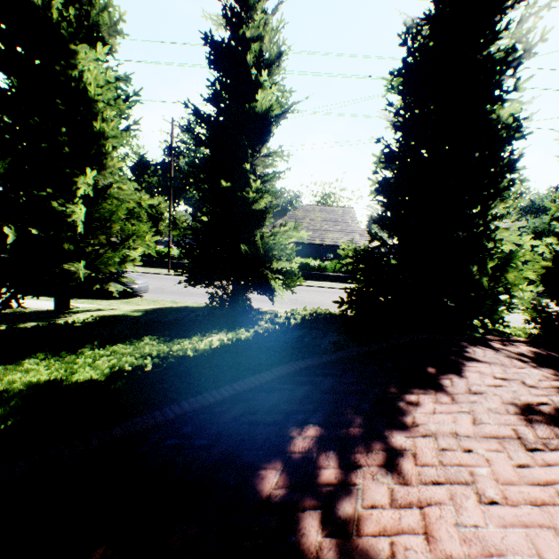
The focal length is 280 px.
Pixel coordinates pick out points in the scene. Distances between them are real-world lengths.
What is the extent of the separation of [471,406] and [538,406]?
86 centimetres

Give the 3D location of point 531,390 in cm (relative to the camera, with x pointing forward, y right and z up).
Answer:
(365, 325, -143)

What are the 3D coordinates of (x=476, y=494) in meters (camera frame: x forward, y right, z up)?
(1.97, 1.37, -1.50)

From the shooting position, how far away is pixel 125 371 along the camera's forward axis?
12.3 feet

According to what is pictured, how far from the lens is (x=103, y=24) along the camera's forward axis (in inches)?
312

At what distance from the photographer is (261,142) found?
802 cm

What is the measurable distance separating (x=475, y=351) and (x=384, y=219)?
4760 mm

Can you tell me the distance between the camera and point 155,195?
249 ft

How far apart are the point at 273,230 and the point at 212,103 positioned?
3.64 meters

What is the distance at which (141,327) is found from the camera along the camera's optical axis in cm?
664

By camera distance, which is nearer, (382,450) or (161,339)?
(382,450)

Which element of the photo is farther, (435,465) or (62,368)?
(62,368)

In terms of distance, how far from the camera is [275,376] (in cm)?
339

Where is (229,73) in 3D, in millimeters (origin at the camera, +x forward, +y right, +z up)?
(7683, -1348, 5558)

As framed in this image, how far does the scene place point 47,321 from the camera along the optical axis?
23.3ft

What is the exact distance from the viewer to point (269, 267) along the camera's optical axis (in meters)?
8.24

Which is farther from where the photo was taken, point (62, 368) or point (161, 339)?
point (161, 339)

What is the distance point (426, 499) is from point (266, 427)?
4.18 feet

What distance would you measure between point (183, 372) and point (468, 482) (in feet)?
10.4

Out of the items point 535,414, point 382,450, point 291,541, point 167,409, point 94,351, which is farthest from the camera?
point 94,351

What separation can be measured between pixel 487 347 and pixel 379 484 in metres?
4.78

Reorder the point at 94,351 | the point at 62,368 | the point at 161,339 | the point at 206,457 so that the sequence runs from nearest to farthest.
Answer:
the point at 206,457, the point at 62,368, the point at 94,351, the point at 161,339

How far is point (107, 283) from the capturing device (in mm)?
8684
